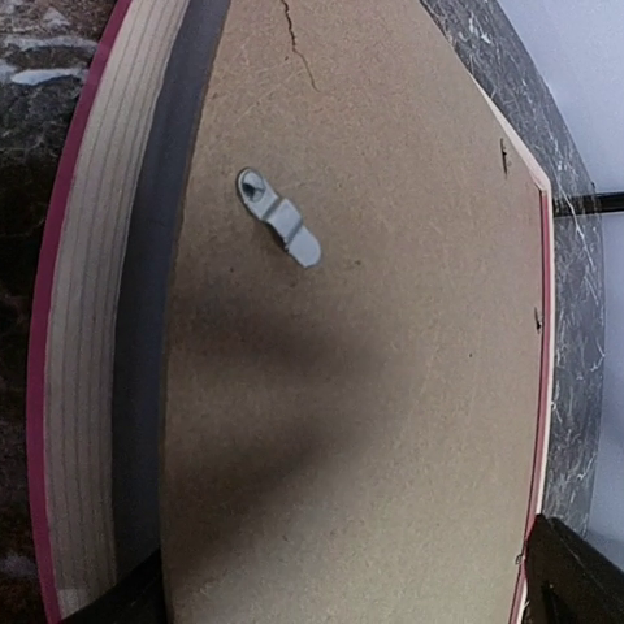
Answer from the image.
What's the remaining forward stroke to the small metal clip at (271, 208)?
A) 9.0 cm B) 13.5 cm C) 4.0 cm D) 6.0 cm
C
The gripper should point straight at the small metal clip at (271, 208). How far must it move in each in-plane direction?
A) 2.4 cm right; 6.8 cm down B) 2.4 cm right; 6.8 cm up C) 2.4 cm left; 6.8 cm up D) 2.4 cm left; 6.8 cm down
C
